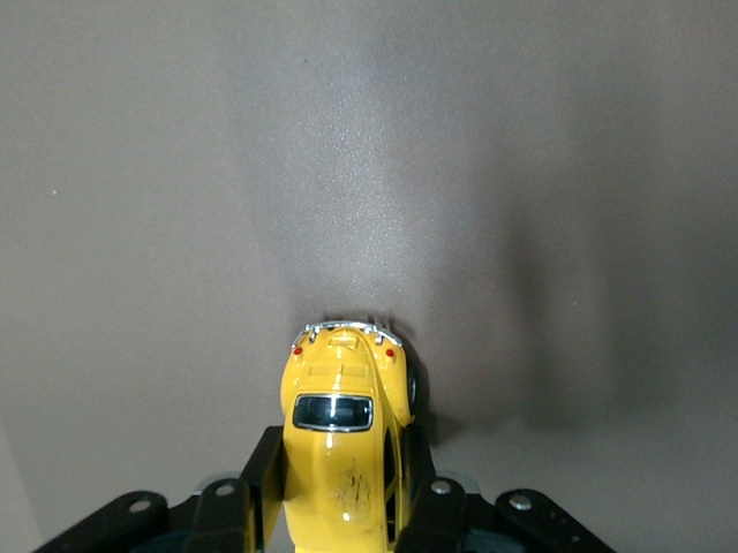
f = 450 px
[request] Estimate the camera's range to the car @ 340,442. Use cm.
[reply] The depth is 13.6 centimeters.
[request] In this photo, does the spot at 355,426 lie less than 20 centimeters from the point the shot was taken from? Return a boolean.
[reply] True
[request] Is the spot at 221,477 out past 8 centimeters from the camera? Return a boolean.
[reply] True
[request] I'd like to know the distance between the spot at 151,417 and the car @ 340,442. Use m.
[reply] Straight line: 0.092 meters.
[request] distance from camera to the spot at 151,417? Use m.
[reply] 0.180 meters.
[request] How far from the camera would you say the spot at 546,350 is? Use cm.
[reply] Depth: 14.2 centimeters.
